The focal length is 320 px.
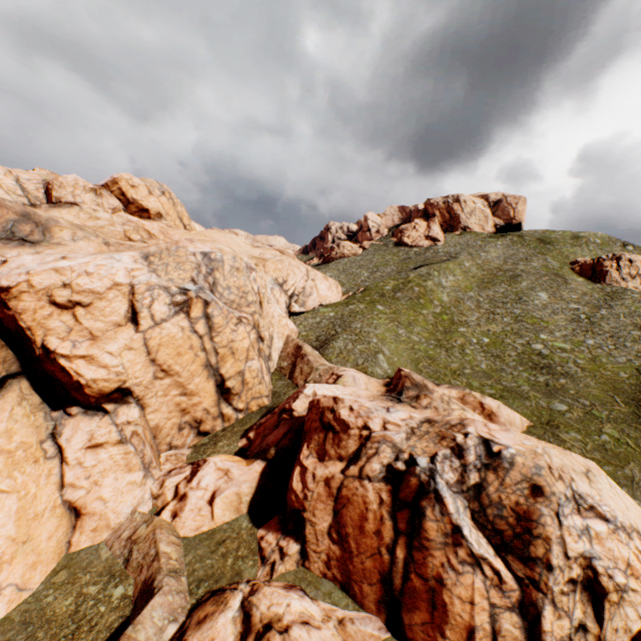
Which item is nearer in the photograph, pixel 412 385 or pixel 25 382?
pixel 25 382

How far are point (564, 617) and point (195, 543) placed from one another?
16.4 metres

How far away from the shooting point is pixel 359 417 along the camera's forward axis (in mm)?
18844

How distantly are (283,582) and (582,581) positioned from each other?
12.1m

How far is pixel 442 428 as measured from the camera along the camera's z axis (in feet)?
56.2

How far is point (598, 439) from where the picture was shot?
23.8 metres

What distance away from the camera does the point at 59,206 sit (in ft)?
101

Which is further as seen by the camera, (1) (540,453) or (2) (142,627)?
(1) (540,453)

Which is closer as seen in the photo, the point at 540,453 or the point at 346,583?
the point at 346,583

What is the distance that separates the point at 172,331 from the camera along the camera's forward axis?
2284 centimetres

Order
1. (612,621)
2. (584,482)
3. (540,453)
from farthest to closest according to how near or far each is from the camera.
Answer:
(540,453) > (584,482) > (612,621)

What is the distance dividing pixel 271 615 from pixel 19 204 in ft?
116

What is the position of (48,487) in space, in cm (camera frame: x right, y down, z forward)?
(-1483, 910, 1748)

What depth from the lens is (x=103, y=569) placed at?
15742mm

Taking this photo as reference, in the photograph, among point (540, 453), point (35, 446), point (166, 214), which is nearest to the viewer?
point (540, 453)

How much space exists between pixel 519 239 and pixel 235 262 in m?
74.9

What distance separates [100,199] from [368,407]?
4103 centimetres

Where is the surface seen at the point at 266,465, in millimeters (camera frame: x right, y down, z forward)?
(-3568, 9638, 21344)

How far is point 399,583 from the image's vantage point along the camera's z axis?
1332 cm

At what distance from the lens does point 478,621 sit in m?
11.8

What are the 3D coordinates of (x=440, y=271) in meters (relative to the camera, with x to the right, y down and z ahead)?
(21.86, -8.87, 58.53)

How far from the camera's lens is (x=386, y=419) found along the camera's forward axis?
18.4 m

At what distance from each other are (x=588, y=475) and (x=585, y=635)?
605cm
